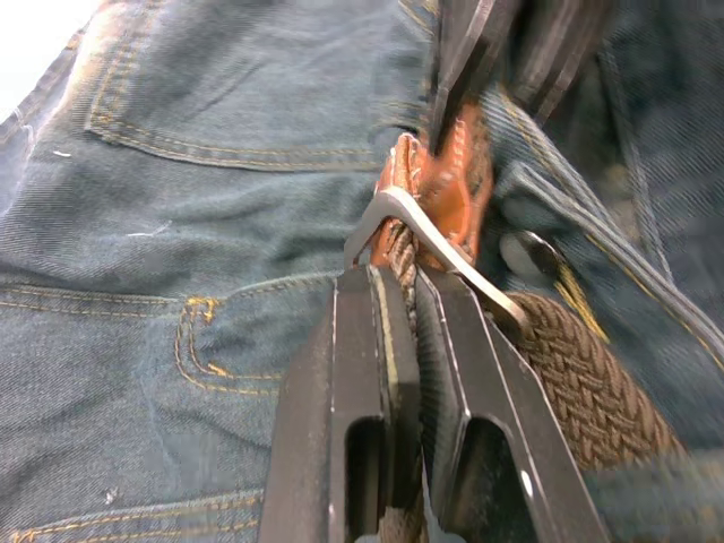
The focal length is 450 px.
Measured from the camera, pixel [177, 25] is 0.198 metres away.
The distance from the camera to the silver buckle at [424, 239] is 0.090 metres.
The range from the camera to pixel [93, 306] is 0.159 metres.
